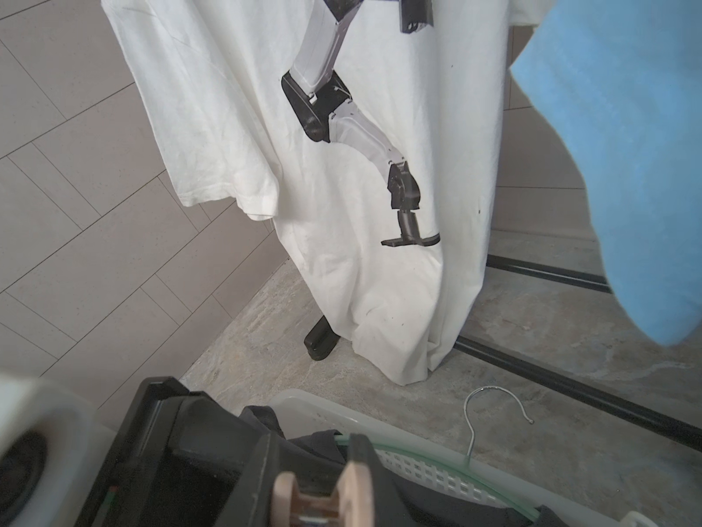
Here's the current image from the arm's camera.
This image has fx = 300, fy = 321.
**Please tell me the depth of the spot at 357,462 as seen from the camera. (Unit: centimetres)**
7.6 centimetres.

**Compare the spot at 524,395 with the spot at 314,275: which one is closer to the camera?**
The spot at 524,395.

**Who is nearer to the camera, the spot at 67,257 or the spot at 102,487?**
The spot at 102,487.

**I'm trying to figure out if the spot at 550,355 or the spot at 295,82 is closer to the camera. Which?**
The spot at 295,82.

**What is the true 3D distance from the spot at 550,355 to the spot at 524,395? (Unit: centimetres)**
6.5 centimetres.

**Estimate the distance that separates the spot at 357,462 and the spot at 295,82. (Unit: centimetres)**
33.9 centimetres.

